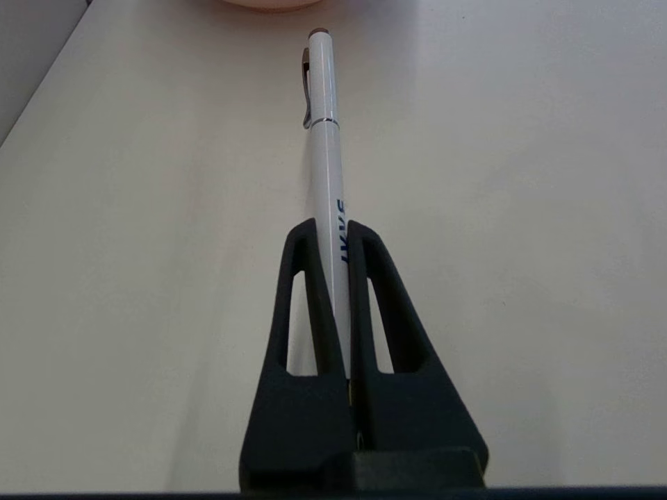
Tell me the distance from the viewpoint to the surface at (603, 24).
23.8 cm
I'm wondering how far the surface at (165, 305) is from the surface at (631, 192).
18.2 cm
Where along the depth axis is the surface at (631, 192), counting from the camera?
18.3 cm
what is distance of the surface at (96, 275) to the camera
15.7 cm
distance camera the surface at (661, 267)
16.6 cm
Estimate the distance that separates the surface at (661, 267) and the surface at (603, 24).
14.2 cm
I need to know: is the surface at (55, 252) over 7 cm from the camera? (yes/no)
yes
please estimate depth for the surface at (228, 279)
15.8 cm
